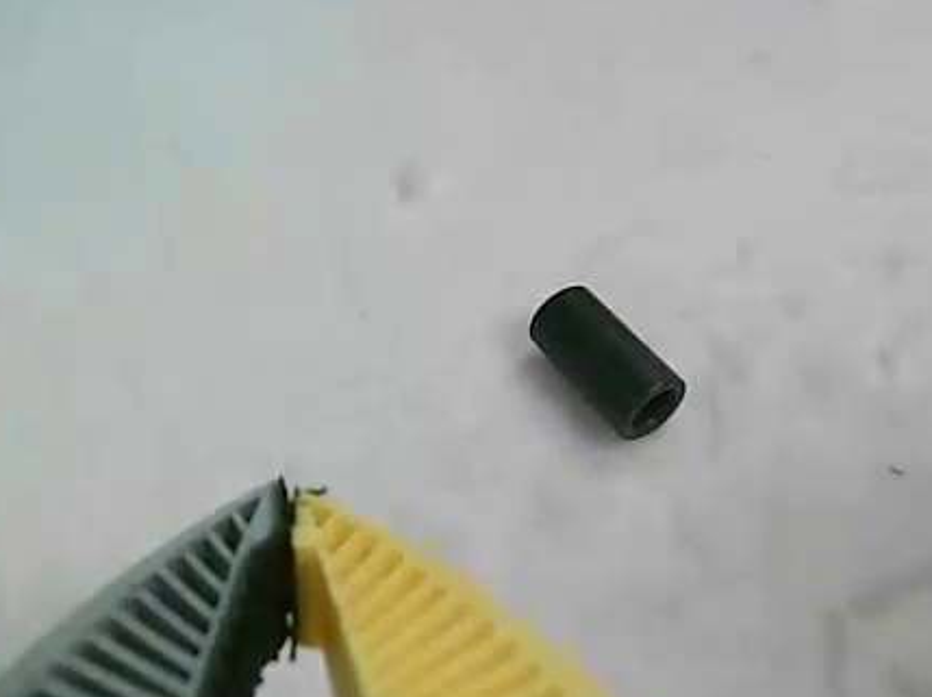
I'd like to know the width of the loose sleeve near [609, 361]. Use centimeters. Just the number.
1.8
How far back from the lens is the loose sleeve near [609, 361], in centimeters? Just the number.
21.3
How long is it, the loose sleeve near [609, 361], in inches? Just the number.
1.5
